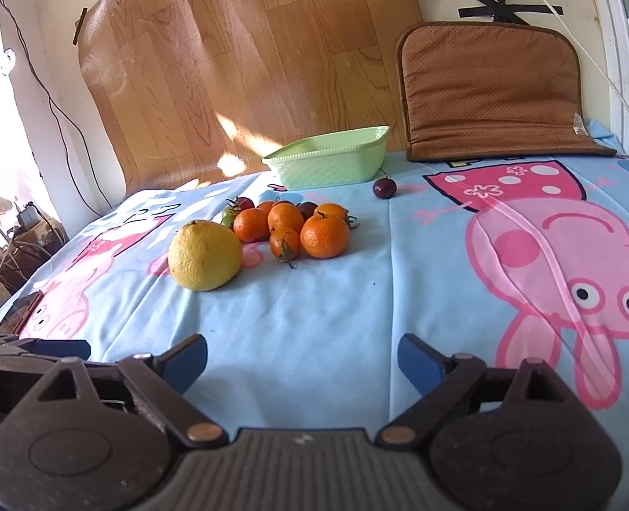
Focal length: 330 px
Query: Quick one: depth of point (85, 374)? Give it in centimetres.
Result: approximately 6.7 centimetres
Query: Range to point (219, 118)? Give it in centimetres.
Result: approximately 61.8 centimetres
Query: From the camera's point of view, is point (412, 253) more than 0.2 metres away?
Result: yes
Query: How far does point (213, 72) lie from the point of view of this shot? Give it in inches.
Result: approximately 22.0 inches
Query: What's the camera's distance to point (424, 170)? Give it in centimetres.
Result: approximately 41.2 centimetres
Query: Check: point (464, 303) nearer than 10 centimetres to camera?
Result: no
